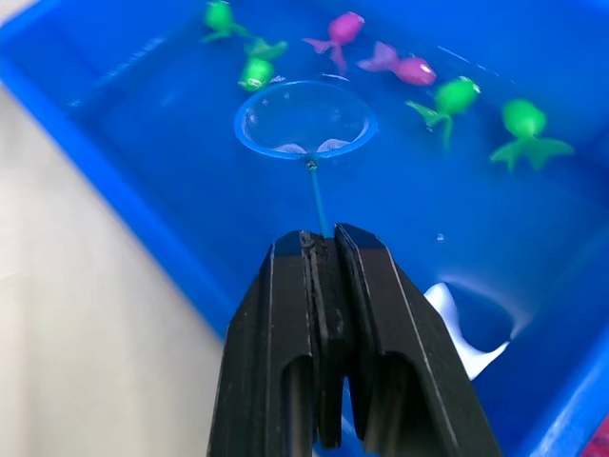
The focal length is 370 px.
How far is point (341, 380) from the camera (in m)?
0.064
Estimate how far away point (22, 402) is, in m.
0.189
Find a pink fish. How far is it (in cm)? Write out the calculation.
Pixel: (413, 70)
Endpoints: (373, 56), (435, 76)
Size in pixels = sqrt((435 - 373)^2 + (76 - 56)^2) = 65 px
Physical size: about 3.9 cm
Depth = focal length * physical size / size in pixels = 370 * 3.9 / 65 = 22.2 cm
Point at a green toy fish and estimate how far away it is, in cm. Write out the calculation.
Pixel: (259, 70)
Endpoints: (250, 91), (263, 60)
Size in pixels = sqrt((263 - 250)^2 + (91 - 60)^2) = 34 px
Physical size: about 2.1 cm
Depth = focal length * physical size / size in pixels = 370 * 2.1 / 34 = 22.9 cm
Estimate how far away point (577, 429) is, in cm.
9.4
